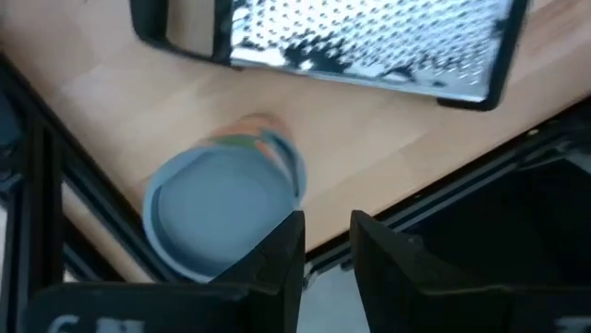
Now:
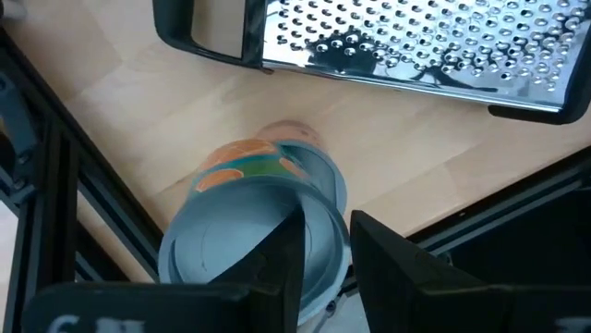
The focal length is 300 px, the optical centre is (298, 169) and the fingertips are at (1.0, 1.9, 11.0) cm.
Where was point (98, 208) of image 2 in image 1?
[82, 197]
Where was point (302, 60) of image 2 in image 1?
[267, 59]
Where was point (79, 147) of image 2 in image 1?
[62, 141]
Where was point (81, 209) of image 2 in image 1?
[66, 200]
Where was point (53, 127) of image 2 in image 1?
[36, 122]
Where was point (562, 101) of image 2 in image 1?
[487, 92]
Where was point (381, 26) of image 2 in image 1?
[333, 28]
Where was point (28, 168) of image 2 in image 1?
[13, 160]
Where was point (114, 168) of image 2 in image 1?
[96, 160]
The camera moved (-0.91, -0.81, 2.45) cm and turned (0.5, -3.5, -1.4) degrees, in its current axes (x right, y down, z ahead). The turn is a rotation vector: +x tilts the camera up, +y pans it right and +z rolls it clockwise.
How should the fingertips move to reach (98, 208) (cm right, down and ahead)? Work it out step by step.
Match in image 1: (82, 197)
Lens distortion: small, but the parallax is too slight for a reliable depth
Depth ≈ 21.5 cm
Right of the camera ≈ -14.5 cm
Down from the camera ≈ 2.8 cm
Offset = (right, down, depth) - fingertips = (-14.5, 2.8, 21.5) - (1.0, 1.9, 11.0) = (-15.5, 0.9, 10.5) cm
Between the fingers? no
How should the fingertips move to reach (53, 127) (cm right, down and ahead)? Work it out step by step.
Match in image 1: (36, 122)
Lens distortion: small
Without the rotation = (36, 122) rotated by (-0.5, 3.5, 1.4) degrees = (68, 121)
Shift in x = 68 - 53 = 15 px
Pixels from centre = 68 - 298 = -230 px
Depth = (focal length · move right - pixels from centre · move ahead) / shift = (300 · (-0.91) - (-230) · 2.45) / 15 = (-273 - (-563.5)) / 15 = 290.5 / 15 = 19.4 cm
Right of the camera ≈ -16.1 cm
Down from the camera ≈ -2.8 cm
Offset = (right, down, depth) - fingertips = (-16.1, -2.8, 19.4) - (1.0, 1.9, 11.0) = (-17.1, -4.7, 8.4) cm
Between the fingers? no
